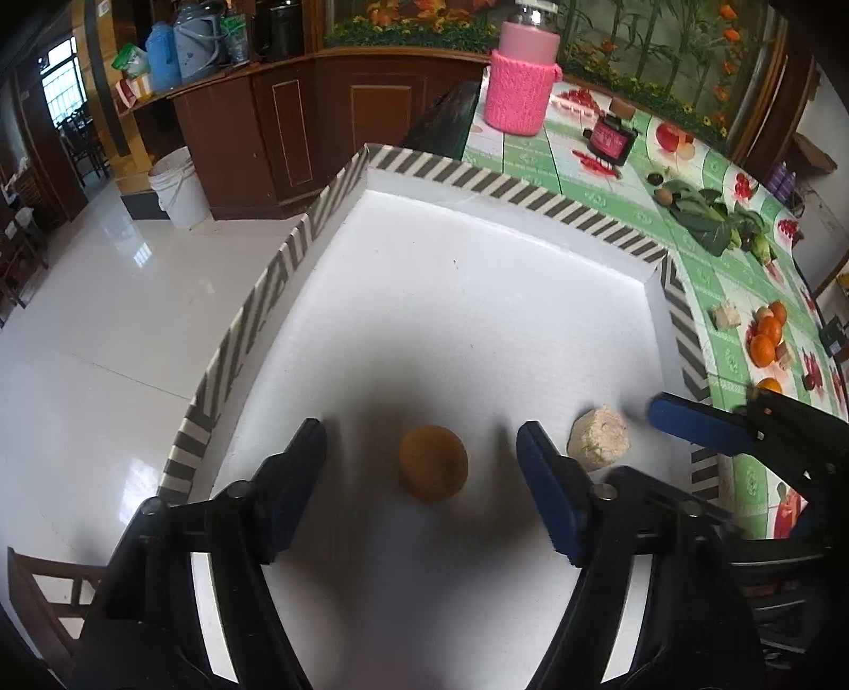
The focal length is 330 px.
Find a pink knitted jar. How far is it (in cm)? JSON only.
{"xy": [523, 89], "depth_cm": 27.0}
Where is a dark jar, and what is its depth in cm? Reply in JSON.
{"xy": [609, 138], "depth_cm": 29.9}
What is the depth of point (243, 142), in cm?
95.3
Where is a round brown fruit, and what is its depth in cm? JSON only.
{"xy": [433, 470], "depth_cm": 10.7}
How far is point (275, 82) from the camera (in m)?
0.795
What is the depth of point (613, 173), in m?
0.309
